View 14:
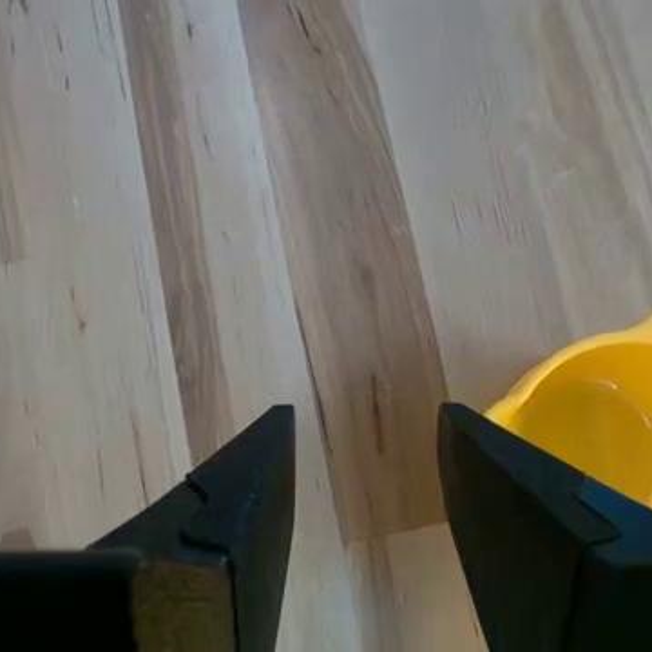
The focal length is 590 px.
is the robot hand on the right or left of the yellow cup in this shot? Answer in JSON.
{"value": "left"}

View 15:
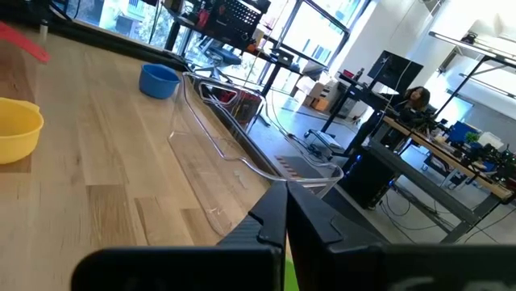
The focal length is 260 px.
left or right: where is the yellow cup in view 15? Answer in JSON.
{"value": "left"}

